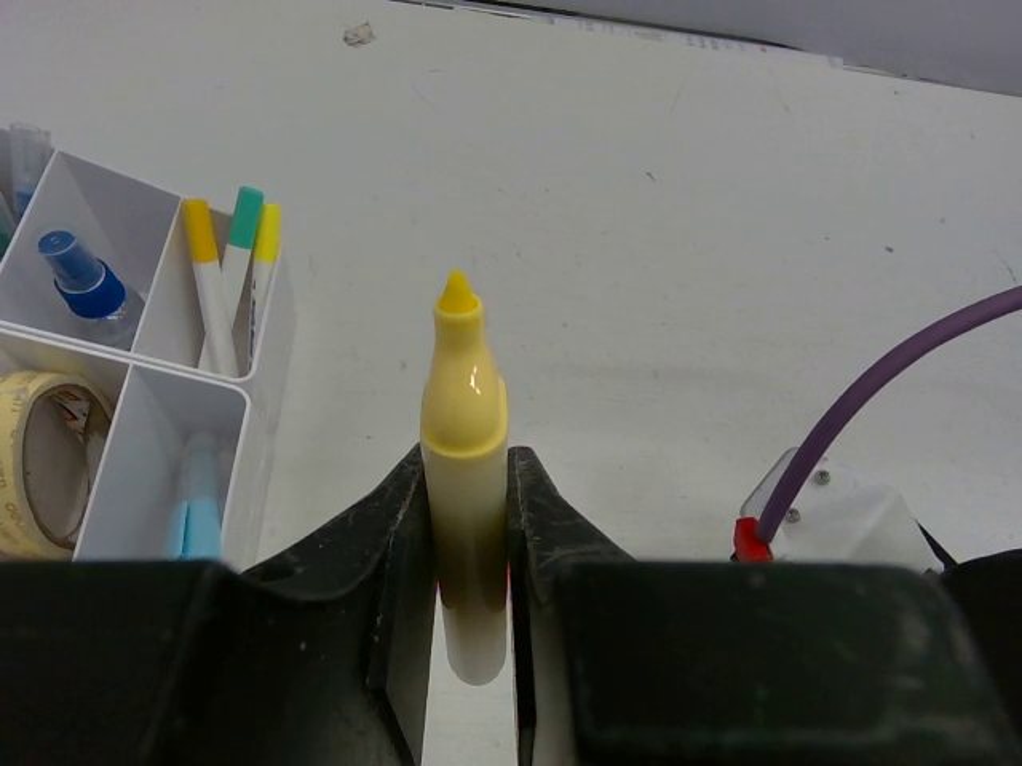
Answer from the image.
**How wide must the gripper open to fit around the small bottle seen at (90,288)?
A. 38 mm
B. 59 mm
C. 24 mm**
C.

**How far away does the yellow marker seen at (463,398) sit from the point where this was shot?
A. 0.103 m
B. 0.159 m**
A.

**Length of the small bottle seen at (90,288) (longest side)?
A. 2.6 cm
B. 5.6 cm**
B.

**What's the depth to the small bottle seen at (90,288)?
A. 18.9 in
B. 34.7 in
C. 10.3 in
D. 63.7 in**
C.

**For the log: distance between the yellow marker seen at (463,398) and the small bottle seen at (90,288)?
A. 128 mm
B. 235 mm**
B.

